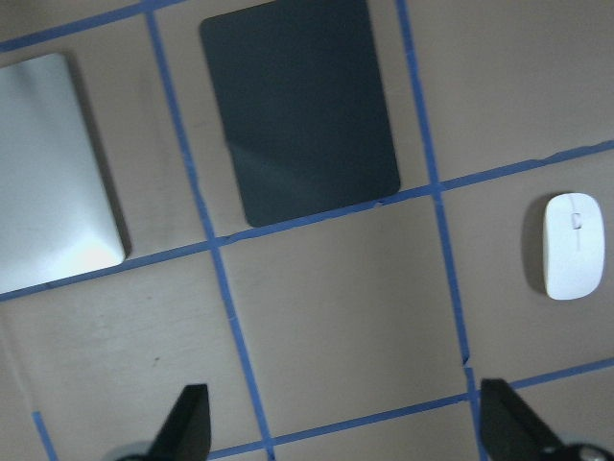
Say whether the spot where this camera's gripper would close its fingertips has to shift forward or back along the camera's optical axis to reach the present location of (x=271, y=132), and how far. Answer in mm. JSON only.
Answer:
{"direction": "forward", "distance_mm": 283}

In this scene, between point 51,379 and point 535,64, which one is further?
point 51,379

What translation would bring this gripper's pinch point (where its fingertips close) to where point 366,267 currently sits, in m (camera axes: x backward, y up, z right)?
(-0.312, 0.019, 0.050)

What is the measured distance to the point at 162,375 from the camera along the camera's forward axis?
49.4 centimetres

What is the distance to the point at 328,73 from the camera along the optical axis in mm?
433

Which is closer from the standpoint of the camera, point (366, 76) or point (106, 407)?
point (366, 76)

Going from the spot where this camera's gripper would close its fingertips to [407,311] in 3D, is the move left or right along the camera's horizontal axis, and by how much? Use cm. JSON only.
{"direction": "right", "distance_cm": 9.4}

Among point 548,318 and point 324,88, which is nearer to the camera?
point 324,88

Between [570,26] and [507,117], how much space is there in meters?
0.102

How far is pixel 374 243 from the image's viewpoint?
1.534 ft

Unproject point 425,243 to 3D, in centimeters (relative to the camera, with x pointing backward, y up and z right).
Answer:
(-46.8, -1.4, 12.2)

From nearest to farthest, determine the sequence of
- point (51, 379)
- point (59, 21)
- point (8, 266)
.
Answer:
point (59, 21), point (8, 266), point (51, 379)

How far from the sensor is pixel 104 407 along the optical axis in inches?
19.71

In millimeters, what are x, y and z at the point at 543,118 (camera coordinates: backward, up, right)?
(-446, 112, 235)

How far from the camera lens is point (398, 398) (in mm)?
500

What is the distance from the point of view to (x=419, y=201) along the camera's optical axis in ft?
1.508

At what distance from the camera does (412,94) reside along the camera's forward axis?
0.440 metres

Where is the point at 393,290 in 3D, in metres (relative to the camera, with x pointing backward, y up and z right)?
(-0.478, -0.064, 0.091)

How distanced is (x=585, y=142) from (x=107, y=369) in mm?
559

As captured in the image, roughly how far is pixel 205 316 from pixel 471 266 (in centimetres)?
28.9

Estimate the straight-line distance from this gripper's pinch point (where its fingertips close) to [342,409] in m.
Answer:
0.372

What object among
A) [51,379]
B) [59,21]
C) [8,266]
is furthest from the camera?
[51,379]

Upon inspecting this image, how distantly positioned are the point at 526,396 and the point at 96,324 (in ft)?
1.582

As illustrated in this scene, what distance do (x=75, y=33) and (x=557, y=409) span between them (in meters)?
0.648

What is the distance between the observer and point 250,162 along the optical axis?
0.449m

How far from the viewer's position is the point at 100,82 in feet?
1.433

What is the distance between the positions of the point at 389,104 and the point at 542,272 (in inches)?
9.52
